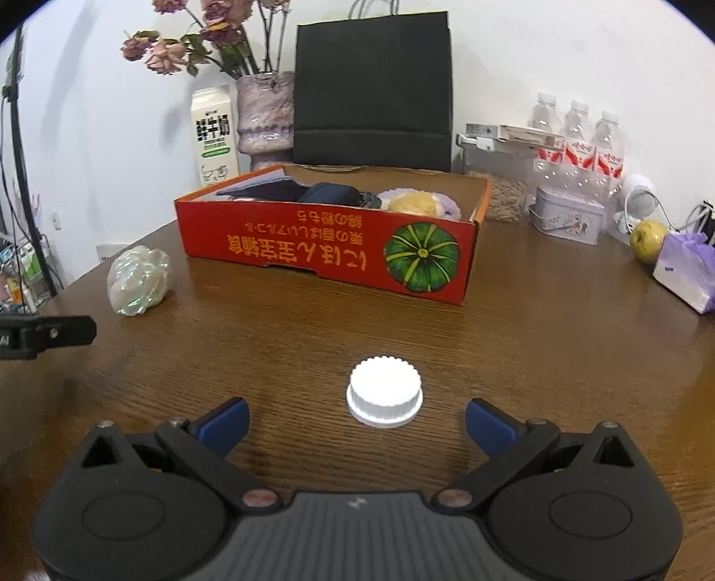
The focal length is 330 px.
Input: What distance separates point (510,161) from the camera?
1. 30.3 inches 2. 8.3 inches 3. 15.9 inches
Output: 3. 15.9 inches
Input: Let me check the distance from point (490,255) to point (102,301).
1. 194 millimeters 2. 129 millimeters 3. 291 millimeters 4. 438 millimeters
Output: 4. 438 millimeters
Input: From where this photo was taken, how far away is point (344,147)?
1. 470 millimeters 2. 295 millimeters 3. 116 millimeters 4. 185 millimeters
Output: 1. 470 millimeters
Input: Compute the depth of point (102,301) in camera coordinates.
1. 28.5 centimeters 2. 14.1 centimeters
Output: 1. 28.5 centimeters
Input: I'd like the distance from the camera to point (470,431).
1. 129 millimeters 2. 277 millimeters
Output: 1. 129 millimeters
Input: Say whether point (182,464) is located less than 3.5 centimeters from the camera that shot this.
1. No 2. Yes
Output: 1. No
